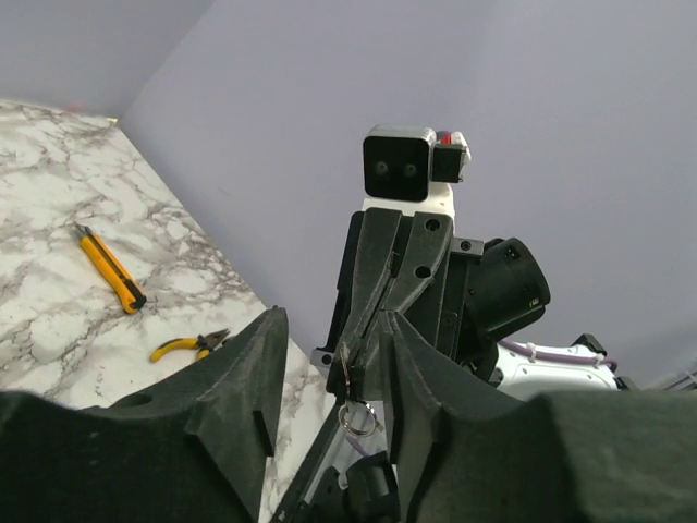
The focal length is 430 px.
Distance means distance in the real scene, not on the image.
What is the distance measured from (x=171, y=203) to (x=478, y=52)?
0.613 metres

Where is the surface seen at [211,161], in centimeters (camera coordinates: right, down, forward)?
(-27.8, -20.8, 84.1)

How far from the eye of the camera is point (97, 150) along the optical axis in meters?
0.741

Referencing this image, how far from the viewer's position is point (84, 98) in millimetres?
758

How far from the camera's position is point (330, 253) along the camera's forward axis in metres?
0.821

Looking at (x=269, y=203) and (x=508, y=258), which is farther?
(x=269, y=203)

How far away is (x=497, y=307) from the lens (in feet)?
0.990

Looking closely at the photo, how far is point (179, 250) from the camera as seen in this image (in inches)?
29.23

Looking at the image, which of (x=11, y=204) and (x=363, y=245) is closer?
(x=363, y=245)

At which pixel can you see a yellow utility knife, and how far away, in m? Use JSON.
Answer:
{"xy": [108, 268], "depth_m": 0.568}

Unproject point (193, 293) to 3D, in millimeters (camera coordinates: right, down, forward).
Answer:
(-259, 44, 695)

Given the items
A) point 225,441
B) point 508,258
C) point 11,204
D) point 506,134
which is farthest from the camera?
point 506,134

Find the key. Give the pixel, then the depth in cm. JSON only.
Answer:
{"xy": [346, 372], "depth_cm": 15.8}

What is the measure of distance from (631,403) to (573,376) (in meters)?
0.444

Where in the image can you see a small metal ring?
[358, 416]

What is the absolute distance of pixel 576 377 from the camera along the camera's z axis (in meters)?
0.420

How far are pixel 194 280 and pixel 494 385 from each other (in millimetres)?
532

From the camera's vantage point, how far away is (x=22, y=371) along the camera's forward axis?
1.366ft

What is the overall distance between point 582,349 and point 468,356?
0.215 meters

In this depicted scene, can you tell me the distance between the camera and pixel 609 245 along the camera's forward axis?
703 millimetres
